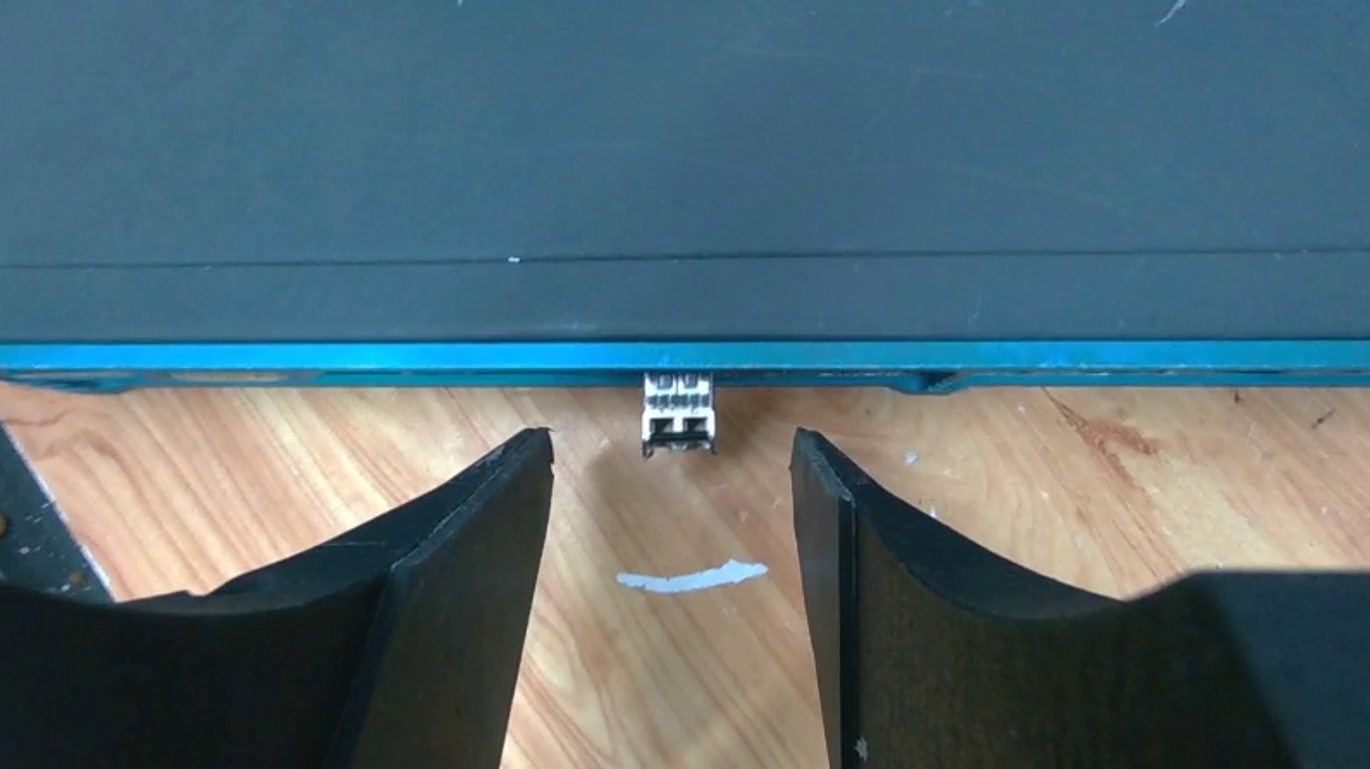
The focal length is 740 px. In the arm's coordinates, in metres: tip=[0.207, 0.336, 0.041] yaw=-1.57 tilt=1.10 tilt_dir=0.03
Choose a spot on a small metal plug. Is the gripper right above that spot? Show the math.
Small metal plug: at (678, 413)
Spot straight below the gripper: (669, 448)
Offset right in the picture ≈ 0.002 m
Offset up in the picture ≈ 0.006 m
Picture right, in the arm's axes = (cos(yaw), sin(yaw)) = (cos(-1.57), sin(-1.57)) = (0.001, -1.000)
Picture up, in the arm's axes = (-sin(yaw), cos(yaw)) = (1.000, 0.001)
Move = offset right * picture right + offset up * picture up = 0.002 * (0.001, -1.000) + 0.006 * (1.000, 0.001) = (0.006, -0.002) m
New position = tip + move = (0.207, 0.336) + (0.006, -0.002) = (0.213, 0.334) m
Distance to move = sqrt(0.006^2 + (-0.002)^2) = 0.006 m
Lined up (within 0.02 m)? 0.006 < 0.02, so yes
